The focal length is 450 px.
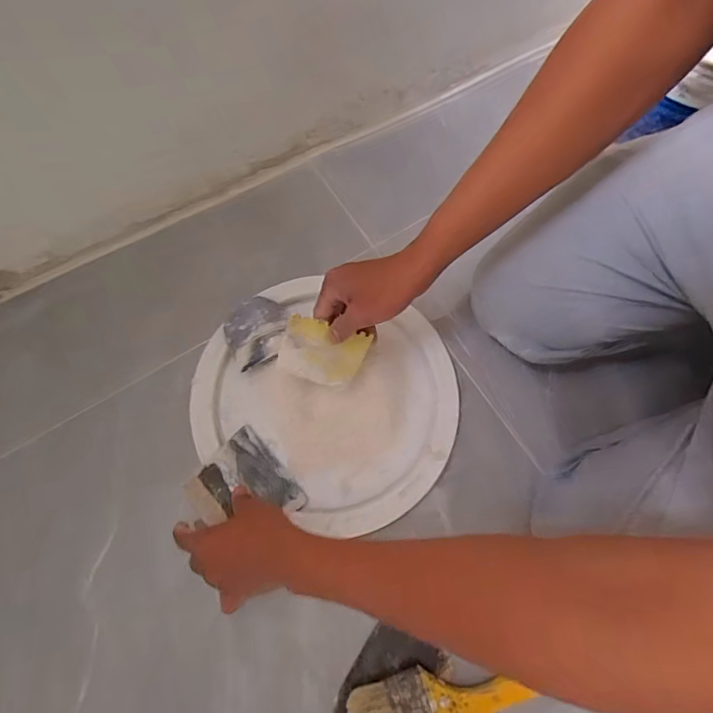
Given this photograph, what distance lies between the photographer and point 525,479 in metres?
0.492

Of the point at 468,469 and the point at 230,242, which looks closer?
the point at 468,469

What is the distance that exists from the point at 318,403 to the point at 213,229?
0.278 meters

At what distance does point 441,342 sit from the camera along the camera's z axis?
21.47 inches

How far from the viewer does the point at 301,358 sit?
475 millimetres

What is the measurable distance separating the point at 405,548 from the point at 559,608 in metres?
0.112

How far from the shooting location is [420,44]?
618 millimetres

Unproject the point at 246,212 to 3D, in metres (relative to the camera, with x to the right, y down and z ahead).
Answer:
(-0.150, -0.196, 0.613)

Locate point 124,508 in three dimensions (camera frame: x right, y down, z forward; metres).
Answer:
(-0.258, 0.170, 0.500)

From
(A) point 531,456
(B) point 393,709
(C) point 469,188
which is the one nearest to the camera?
(C) point 469,188

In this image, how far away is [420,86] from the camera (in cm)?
64.3

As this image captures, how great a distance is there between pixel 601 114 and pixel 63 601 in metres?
0.637

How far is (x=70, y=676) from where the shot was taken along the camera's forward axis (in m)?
0.413

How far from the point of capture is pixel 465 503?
19.36 inches

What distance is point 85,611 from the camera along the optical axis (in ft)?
1.467

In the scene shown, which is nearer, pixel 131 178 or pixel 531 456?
pixel 531 456

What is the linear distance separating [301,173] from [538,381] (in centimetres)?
42.2

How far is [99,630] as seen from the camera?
1.443 ft

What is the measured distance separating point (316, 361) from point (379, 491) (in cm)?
15.8

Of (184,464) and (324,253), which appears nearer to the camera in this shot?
(184,464)

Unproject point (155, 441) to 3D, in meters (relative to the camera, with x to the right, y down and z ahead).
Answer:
(-0.235, 0.099, 0.527)

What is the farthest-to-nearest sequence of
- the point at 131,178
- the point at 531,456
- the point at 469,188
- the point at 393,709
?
the point at 131,178 > the point at 531,456 > the point at 393,709 > the point at 469,188

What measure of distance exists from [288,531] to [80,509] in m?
0.278
